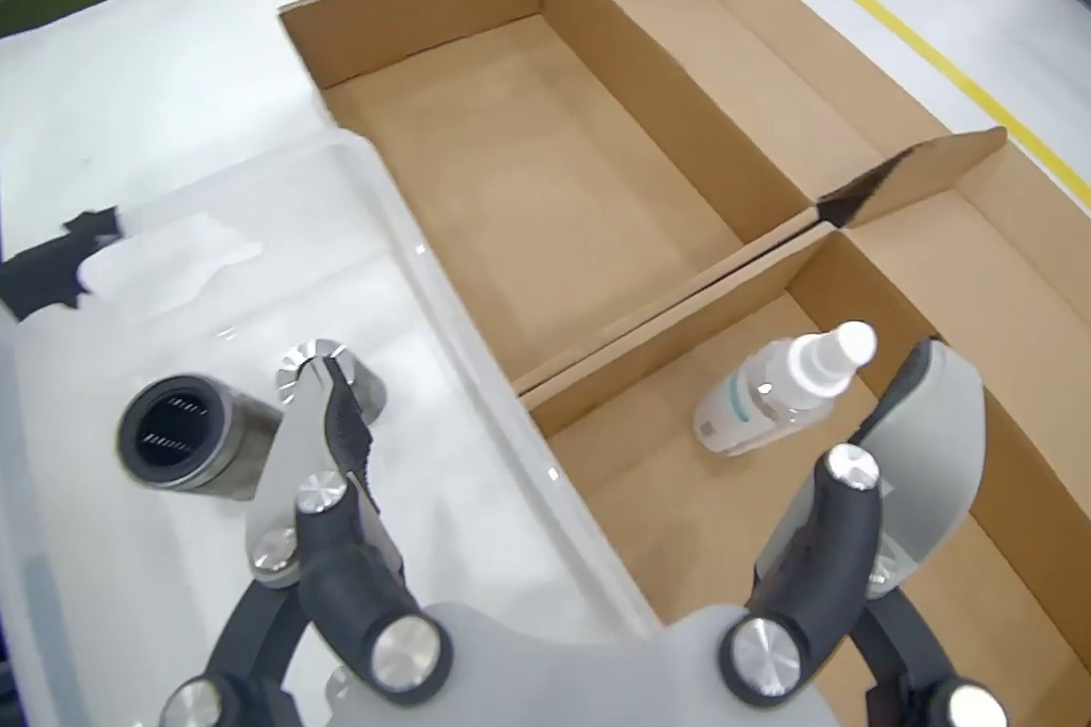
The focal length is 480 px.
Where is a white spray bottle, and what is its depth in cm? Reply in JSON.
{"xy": [775, 401], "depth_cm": 19.6}
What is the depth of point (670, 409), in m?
0.29
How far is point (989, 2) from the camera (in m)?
1.72
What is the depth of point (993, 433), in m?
0.24
